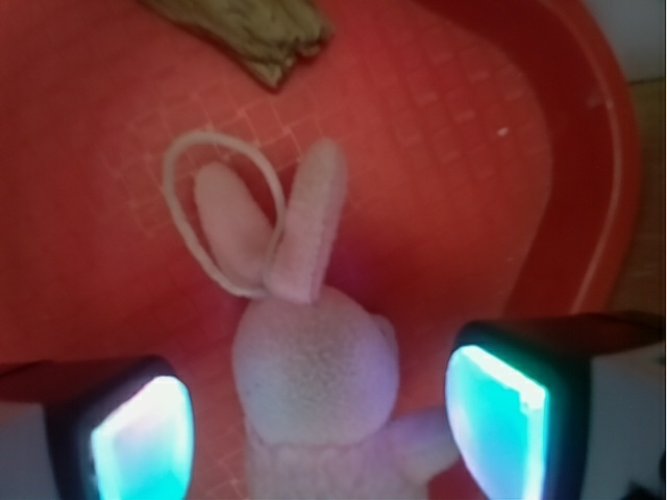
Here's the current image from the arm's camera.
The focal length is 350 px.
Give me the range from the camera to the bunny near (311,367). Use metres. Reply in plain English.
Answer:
From the lens, the bunny near (311,367) is about 0.062 m away.
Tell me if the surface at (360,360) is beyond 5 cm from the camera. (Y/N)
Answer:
Y
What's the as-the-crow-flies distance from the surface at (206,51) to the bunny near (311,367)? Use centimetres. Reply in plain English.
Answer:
The 3D distance between the surface at (206,51) and the bunny near (311,367) comes to 7.5 cm.
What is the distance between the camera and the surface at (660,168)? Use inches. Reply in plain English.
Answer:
From the lens, the surface at (660,168) is about 3.1 in away.
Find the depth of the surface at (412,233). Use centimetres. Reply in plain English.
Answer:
In this image, the depth of the surface at (412,233) is roughly 9.3 cm.
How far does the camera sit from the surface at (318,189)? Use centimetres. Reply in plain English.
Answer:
From the lens, the surface at (318,189) is about 6.0 cm away.
